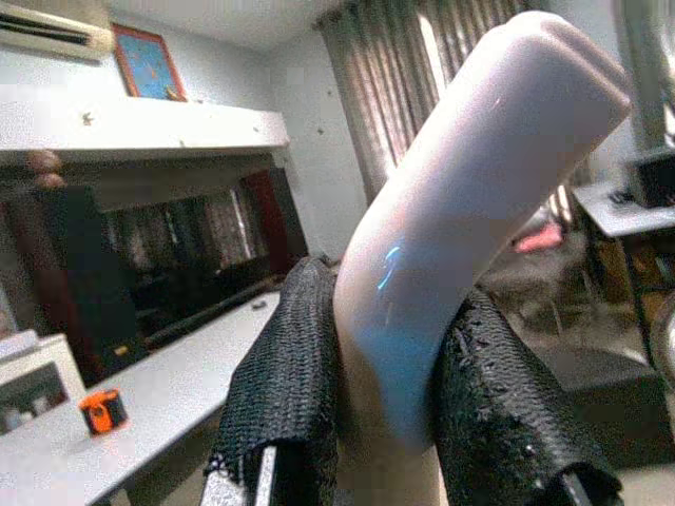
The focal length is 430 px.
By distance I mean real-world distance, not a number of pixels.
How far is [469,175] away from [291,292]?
0.124 ft

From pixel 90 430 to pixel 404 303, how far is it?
107.4cm

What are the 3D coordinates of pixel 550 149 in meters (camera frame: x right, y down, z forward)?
(0.033, -0.016, 0.066)

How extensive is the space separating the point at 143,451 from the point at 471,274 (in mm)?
881

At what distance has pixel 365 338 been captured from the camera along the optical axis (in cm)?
7.0

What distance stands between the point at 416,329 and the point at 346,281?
0.014 metres

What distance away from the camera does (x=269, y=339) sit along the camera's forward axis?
67mm

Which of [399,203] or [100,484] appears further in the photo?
[100,484]

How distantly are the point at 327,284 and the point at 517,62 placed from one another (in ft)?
0.163

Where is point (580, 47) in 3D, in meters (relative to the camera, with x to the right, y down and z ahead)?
(0.037, -0.031, 0.065)

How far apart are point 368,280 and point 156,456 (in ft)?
2.789

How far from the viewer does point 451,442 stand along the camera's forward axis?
0.205ft

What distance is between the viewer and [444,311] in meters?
0.069

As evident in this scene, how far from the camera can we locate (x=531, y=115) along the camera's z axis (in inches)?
2.52

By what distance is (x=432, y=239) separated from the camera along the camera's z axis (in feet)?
0.219

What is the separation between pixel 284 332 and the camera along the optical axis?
0.220 feet

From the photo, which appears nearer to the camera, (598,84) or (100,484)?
(598,84)

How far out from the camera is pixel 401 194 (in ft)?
0.231

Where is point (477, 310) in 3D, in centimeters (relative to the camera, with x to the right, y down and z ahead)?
(2.5, 1.0, 7.5)

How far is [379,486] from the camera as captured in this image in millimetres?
79
